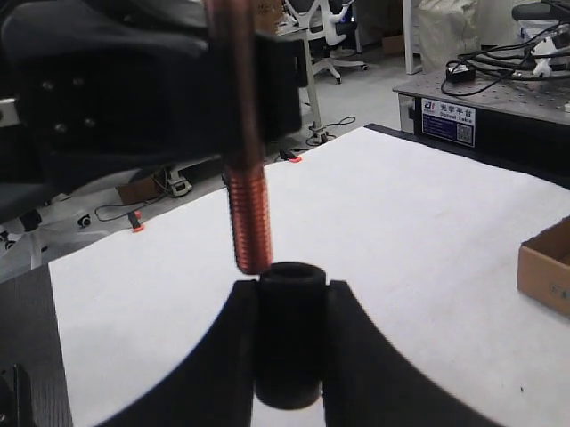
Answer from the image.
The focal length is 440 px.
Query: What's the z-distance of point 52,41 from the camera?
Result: About 10.6 cm.
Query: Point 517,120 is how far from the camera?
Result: About 67.0 cm.
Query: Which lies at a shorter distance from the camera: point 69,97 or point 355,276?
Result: Point 69,97.
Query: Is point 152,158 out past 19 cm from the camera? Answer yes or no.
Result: No.
